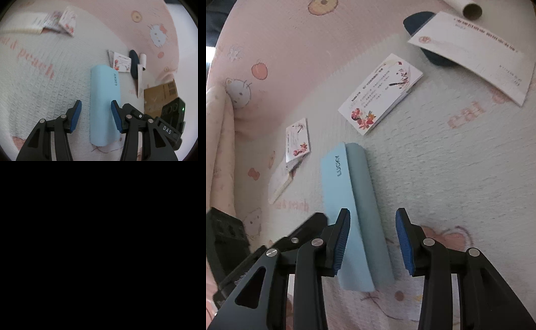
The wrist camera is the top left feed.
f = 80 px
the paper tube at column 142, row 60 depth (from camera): 370 mm
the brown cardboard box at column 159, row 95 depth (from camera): 276 mm
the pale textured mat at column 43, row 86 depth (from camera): 92 mm
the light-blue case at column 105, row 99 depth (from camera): 131 mm
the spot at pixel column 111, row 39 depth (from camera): 258 mm
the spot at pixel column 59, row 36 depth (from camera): 126 mm
